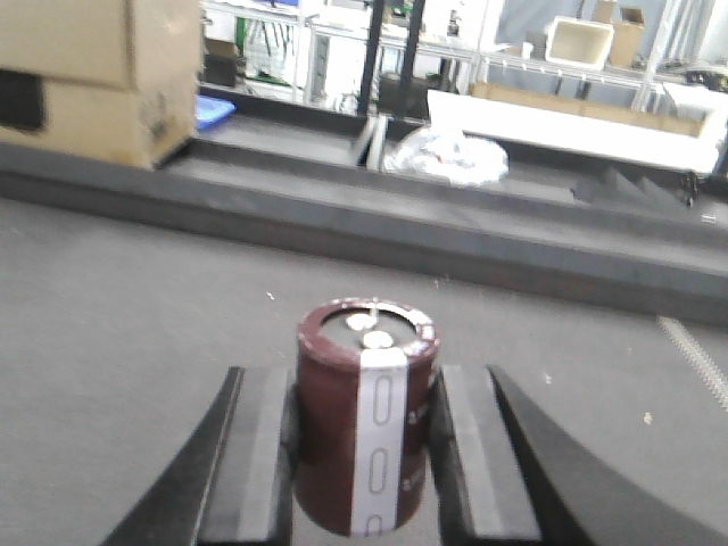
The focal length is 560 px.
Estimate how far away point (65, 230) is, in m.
0.69
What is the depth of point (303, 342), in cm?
12.4
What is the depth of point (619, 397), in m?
0.56
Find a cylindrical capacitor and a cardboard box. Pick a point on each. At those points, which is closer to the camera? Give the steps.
Cylindrical capacitor: pixel (367, 352), depth ≈ 11.8 cm
Cardboard box: pixel (122, 44), depth ≈ 67.1 cm
Comparison: 11.8 < 67.1
Closer: cylindrical capacitor
